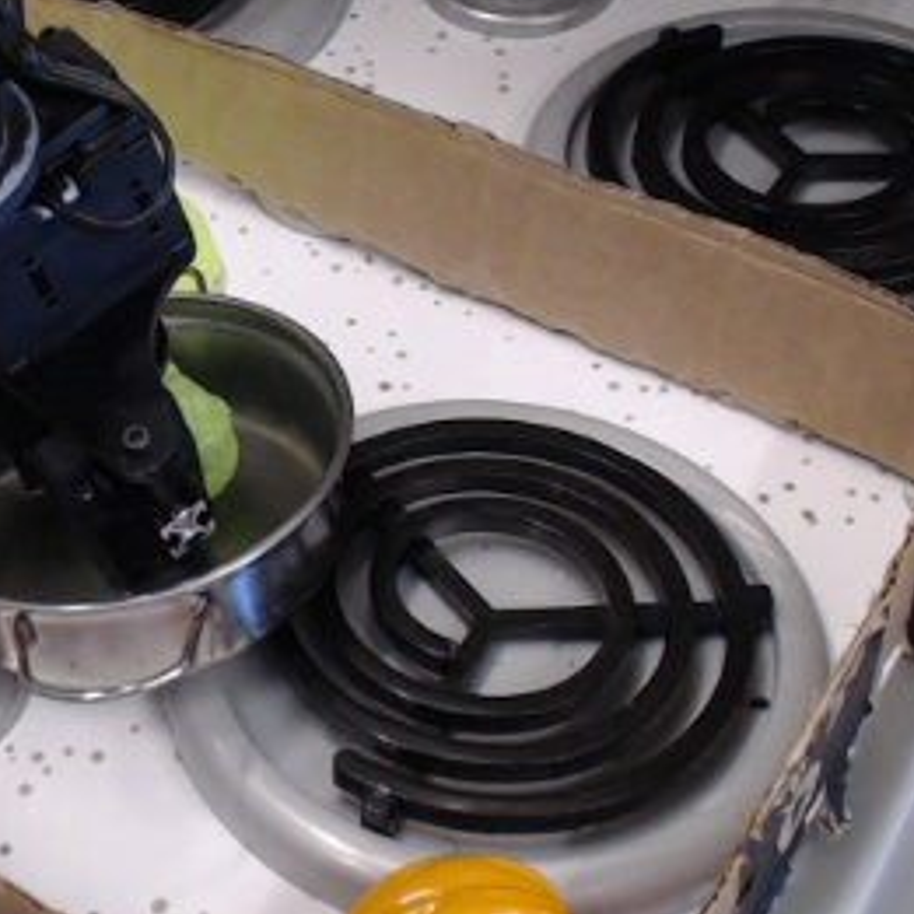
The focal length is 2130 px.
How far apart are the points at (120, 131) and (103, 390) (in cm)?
4.8
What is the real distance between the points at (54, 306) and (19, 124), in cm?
3.7
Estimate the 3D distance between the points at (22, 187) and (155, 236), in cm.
3.8
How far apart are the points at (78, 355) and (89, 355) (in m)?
0.002
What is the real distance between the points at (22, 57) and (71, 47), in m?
0.023
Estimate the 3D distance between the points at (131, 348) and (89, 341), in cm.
0.9
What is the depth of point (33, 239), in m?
0.375
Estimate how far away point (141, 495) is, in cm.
39.3
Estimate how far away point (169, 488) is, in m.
0.381
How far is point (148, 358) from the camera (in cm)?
38.8
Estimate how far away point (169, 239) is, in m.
0.394
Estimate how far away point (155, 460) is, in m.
0.374
